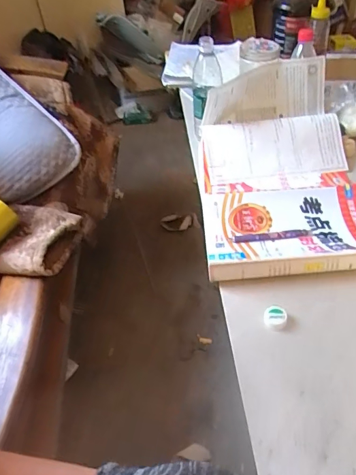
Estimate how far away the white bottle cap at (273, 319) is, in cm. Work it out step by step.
Edge pixels: (263, 317), (287, 317)
Physical span ~ 3.5 cm
Span in the image = 287 - 263 = 24 px
Focal length ~ 410 px
Depth = focal length * physical span / span in the image = 410 * 3.5 / 24 = 59.8 cm
